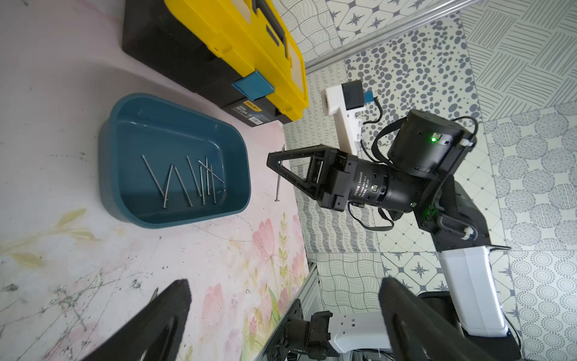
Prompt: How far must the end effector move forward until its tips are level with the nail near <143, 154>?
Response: That'd be 22.5cm.

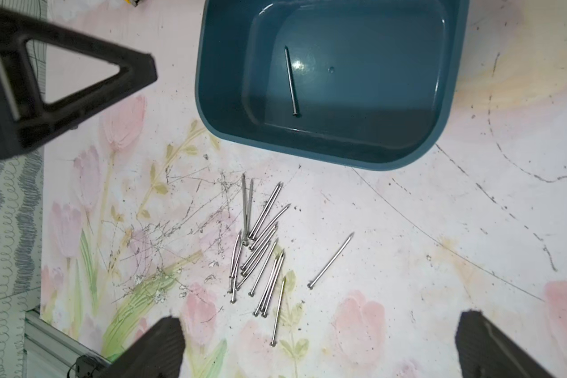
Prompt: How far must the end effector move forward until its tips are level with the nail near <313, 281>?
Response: That'd be 16.8cm.

